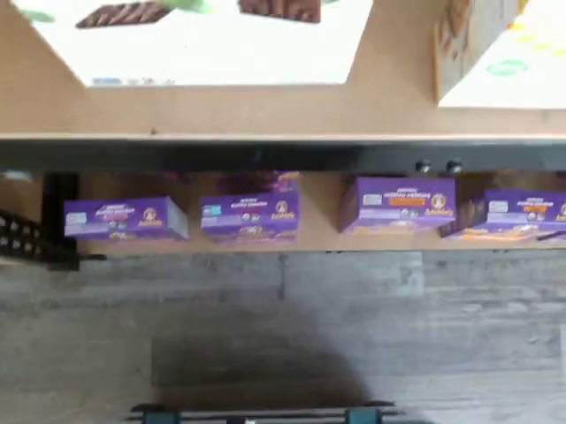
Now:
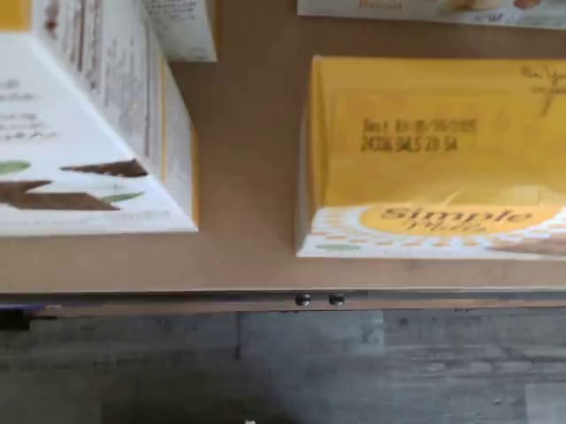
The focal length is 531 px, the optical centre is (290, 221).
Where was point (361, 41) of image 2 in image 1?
out of view
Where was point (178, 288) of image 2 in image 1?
[328, 135]
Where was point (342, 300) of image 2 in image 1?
[461, 166]
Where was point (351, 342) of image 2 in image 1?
[391, 283]
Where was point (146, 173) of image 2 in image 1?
out of view
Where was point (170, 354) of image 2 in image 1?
[216, 293]
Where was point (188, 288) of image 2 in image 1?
[338, 135]
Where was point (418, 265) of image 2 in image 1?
[550, 116]
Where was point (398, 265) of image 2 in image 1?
[531, 116]
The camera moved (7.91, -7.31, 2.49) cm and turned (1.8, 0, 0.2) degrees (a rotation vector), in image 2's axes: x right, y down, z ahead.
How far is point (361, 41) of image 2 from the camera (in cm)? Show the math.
Same point in image 1: out of view, so can't triangulate
Depth by eye ≈ 30.4 cm
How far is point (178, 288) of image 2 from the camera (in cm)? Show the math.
Same point in image 1: (328, 135)
Lens distortion: small
With the camera's turn undone = (328, 135) rotated by (-1.8, 0, -0.2) degrees = (328, 152)
Disparity in x = 328 − 178 = 150 px
Pixels from centre = 328 − 290 = 38 px
Depth = (focal length × move right − pixels from centre × move ahead) ÷ disparity = (531 × 7.91 − 38 × 2.49) ÷ 150 = (4200.21 − 94.62) ÷ 150 = 4105.59 ÷ 150 = 27.4 cm
